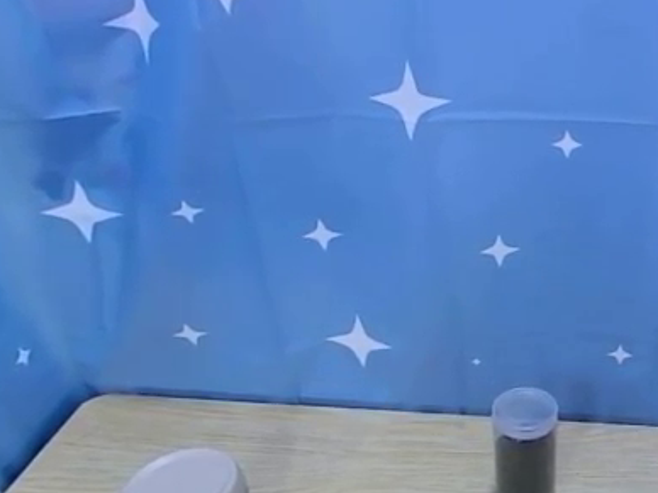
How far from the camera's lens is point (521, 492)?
0.675 metres

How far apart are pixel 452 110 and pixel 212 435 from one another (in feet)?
1.402

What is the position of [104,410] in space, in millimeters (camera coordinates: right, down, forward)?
(-213, 184, 898)

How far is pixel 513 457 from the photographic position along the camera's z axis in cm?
66.1

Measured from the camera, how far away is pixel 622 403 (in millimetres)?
734

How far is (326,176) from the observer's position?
2.305 feet

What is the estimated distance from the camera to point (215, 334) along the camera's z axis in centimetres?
83.6

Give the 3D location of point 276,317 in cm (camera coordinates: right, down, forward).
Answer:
(-4.5, 7.5, 79.9)

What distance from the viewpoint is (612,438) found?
0.740m

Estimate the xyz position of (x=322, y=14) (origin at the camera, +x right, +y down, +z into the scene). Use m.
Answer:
(-0.001, -0.187, 0.620)

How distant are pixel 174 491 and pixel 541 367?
0.331m

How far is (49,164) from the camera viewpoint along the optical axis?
792 millimetres

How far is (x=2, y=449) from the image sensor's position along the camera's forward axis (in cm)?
82.1

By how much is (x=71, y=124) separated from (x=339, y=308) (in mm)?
275

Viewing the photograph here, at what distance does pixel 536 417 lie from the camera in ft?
2.097
